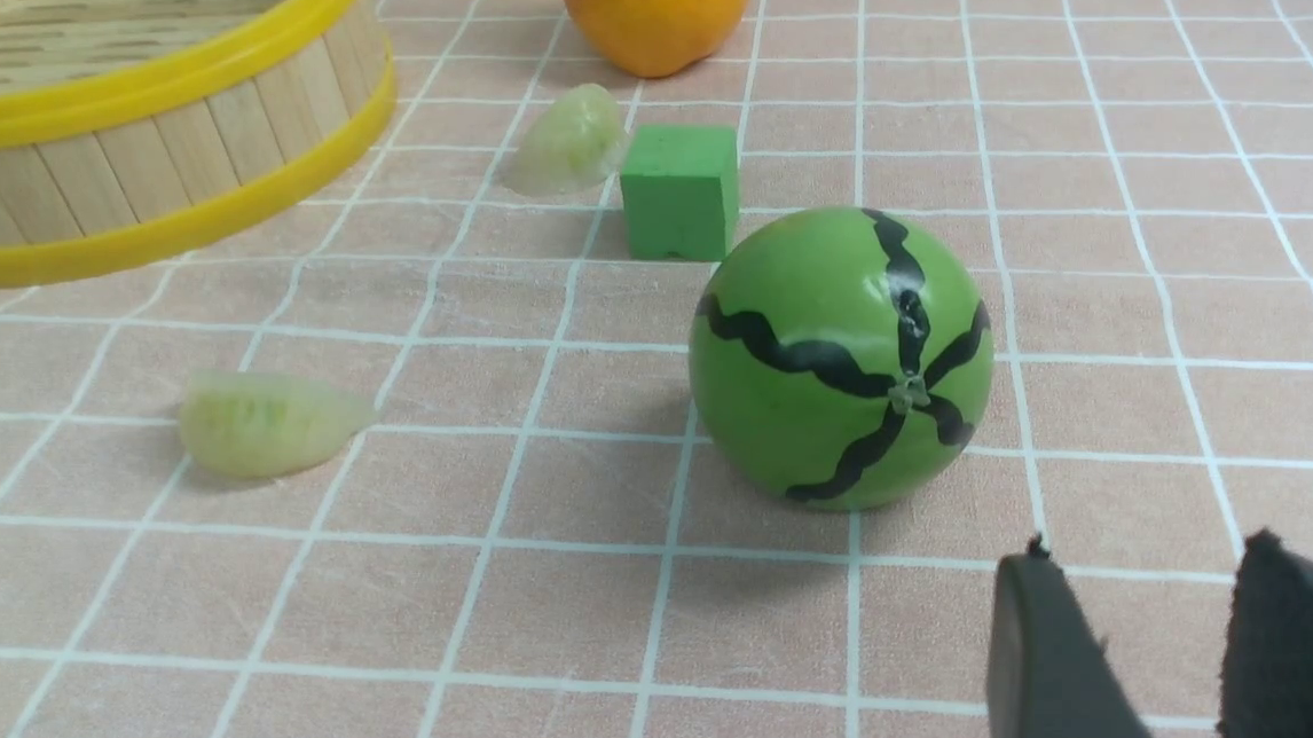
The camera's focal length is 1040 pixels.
Suppose the robot spins its wrist half a turn around the camera's viewing axis. Would the green dumplings then appear left or right of the watermelon?
Answer:
right
To start with the leftmost of the two items in the image, which should the arm pick up, the green dumplings or the watermelon?
Answer:
the green dumplings
